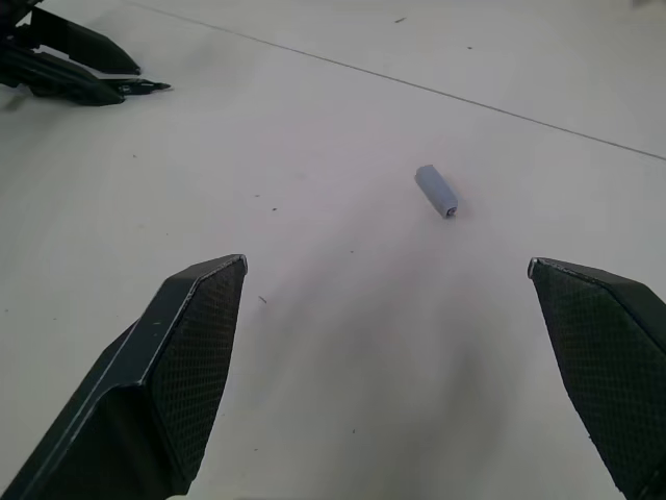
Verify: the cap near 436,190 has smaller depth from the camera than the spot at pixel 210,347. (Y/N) N
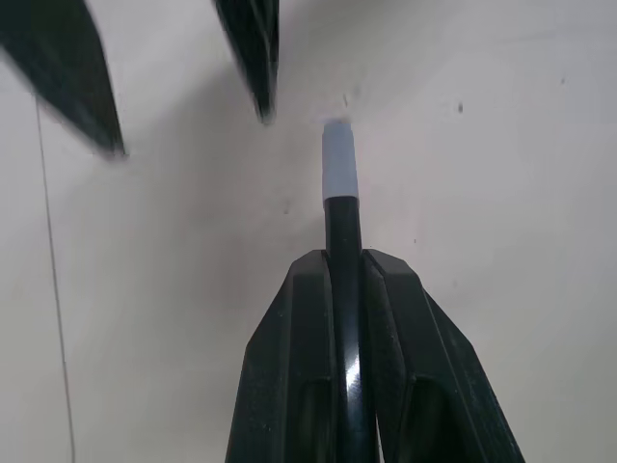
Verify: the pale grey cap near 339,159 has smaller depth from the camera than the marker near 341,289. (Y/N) N
